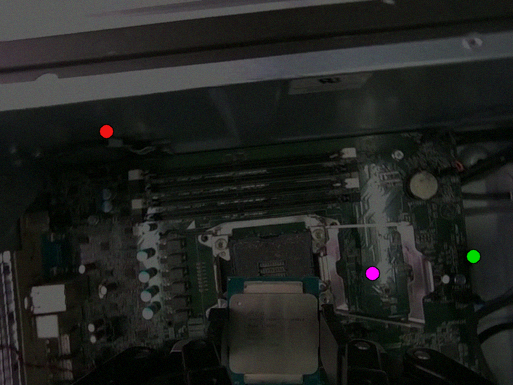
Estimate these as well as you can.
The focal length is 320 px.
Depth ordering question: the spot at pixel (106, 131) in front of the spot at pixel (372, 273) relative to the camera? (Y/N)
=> Y.
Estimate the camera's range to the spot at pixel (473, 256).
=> 0.243 meters.
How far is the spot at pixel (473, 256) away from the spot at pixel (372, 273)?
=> 0.085 meters.
